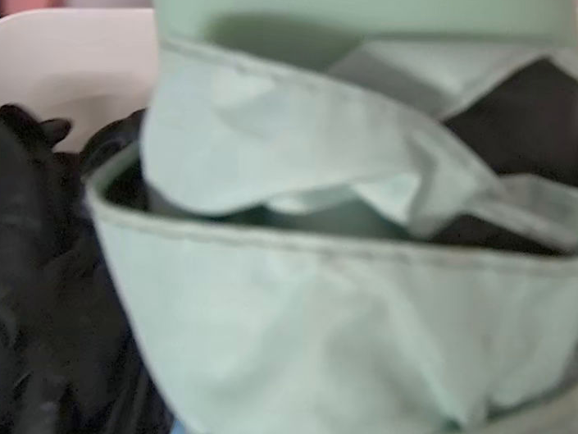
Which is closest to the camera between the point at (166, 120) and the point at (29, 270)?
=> The point at (166, 120).
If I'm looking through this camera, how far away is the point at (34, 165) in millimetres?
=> Approximately 292 millimeters.
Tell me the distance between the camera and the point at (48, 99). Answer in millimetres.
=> Approximately 351 millimeters.
